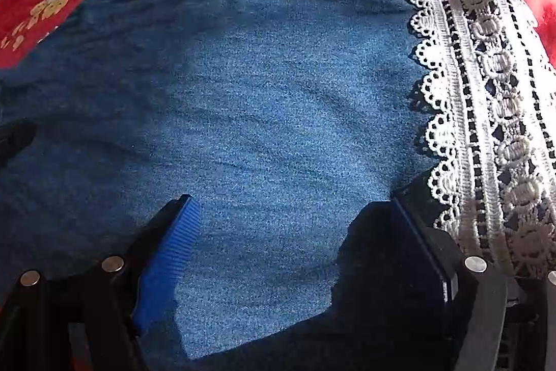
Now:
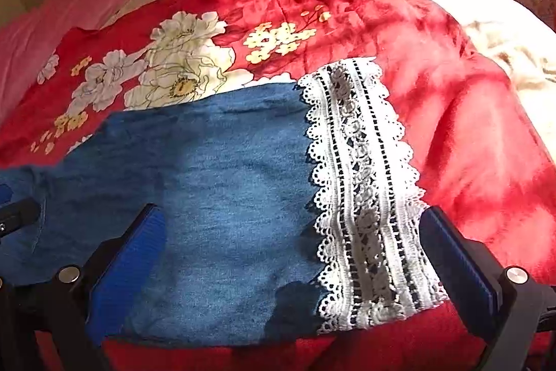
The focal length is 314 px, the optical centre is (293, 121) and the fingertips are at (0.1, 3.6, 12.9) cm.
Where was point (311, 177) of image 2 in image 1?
[422, 136]
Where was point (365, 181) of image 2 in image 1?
[520, 164]
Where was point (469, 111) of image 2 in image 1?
out of view
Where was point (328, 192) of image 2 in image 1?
[452, 171]
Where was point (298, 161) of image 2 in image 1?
[400, 103]
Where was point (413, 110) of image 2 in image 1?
[554, 56]
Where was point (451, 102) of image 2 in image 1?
out of view
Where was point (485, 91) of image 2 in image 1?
out of view
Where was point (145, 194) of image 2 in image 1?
[122, 116]
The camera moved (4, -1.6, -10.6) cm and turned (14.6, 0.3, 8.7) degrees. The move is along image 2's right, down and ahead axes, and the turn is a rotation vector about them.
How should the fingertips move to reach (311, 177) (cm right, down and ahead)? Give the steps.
In image 1: (422, 136)
Lens distortion: small
Without the rotation = (422, 136) rotated by (-14.6, -0.3, -8.7) degrees = (432, 198)
Shift in x = 432 - 311 = 121 px
Pixels from centre = 432 - 293 = 139 px
Depth = (focal length * move right - pixels from centre * move ahead) / shift = (314 * 4 - 139 * (-10.6)) / 121 = (1256 - (-1473.4)) / 121 = 2729.4 / 121 = 22.6 cm
Right of the camera = (x - centre x) * depth / focal length = (311 - 293) * 22.6 / 314 = 1.3 cm
Down from the camera = (y - centre y) * depth / focal length = (177 - 121) * 22.6 / 314 = 4.0 cm
Offset = (right, down, depth) - fingertips = (1.3, 4.0, 22.6) - (0.1, 3.6, 12.9) = (1.2, 0.4, 9.7) cm
Between the fingers? no
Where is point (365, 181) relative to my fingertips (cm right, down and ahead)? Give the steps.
In image 1: (520, 164)
Lens distortion: too large to triangulate
Depth by eye ~ 18.8 cm
Right of the camera ~ 4.5 cm
Down from the camera ~ 3.7 cm
Offset = (right, down, depth) - fingertips = (4.5, 3.7, 18.8) - (0.1, 3.6, 12.9) = (4.4, 0.1, 5.9) cm
Between the fingers? no
